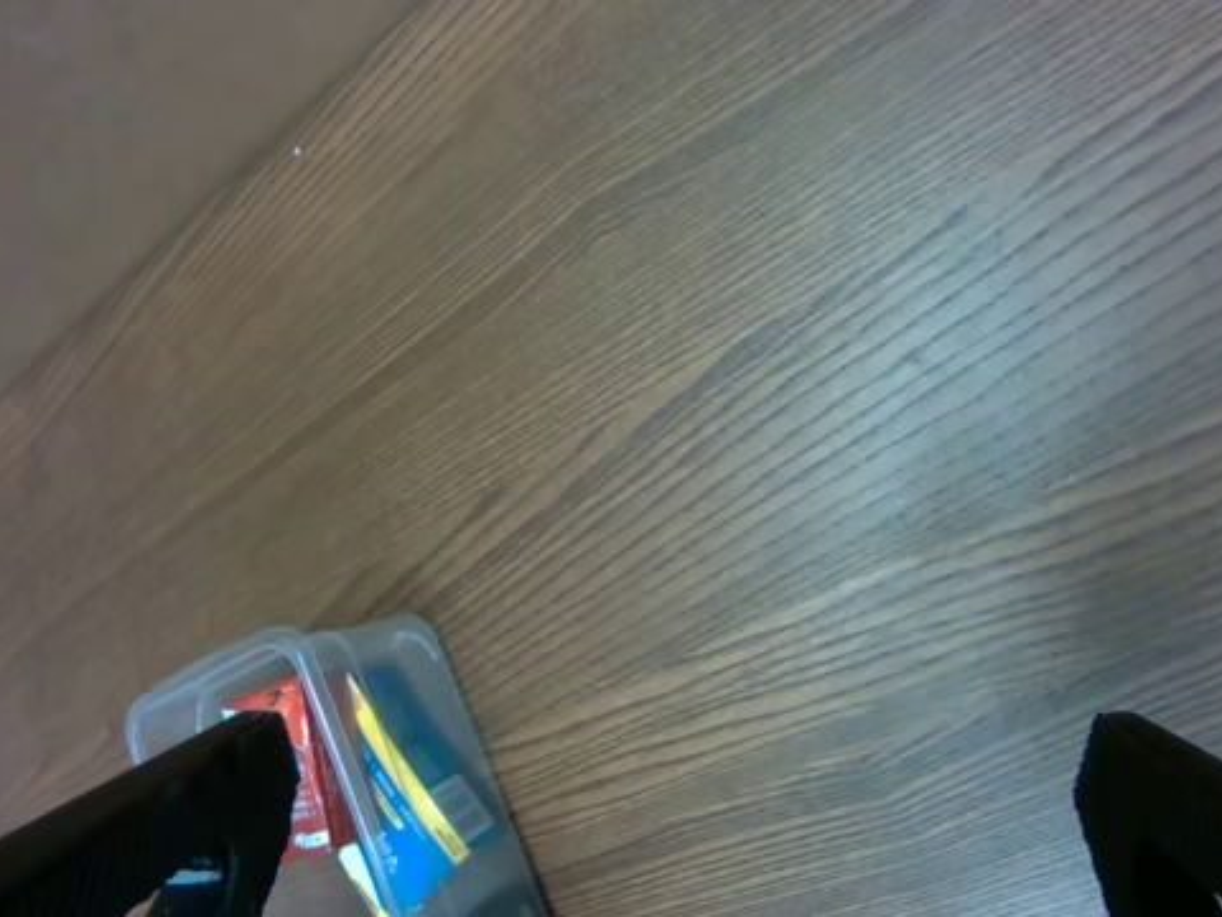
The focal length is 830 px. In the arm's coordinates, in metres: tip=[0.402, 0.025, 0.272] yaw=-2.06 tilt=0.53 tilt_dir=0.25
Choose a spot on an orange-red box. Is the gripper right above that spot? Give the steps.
Orange-red box: at (324, 808)
Spot straight below the gripper: (917, 509)
Error right in the picture ≈ -0.280 m
Error up in the picture ≈ -0.161 m
Picture right, in the arm's axes = (cos(yaw), sin(yaw)) = (cos(-2.06), sin(-2.06)) = (-0.470, -0.883)
Picture up, in the arm's axes = (-sin(yaw), cos(yaw)) = (0.883, -0.470)
Move = error right * picture right + error up * picture up = -0.280 * (-0.470, -0.883) + (-0.161) * (0.883, -0.470) = (-0.011, 0.323) m
Target = tip + move = (0.402, 0.025) + (-0.011, 0.323) = (0.391, 0.348) m
Distance to move = sqrt((-0.011)^2 + 0.323^2) = 0.323 m
Lined up (within 0.02 m)? 0.323 >= 0.02, so no
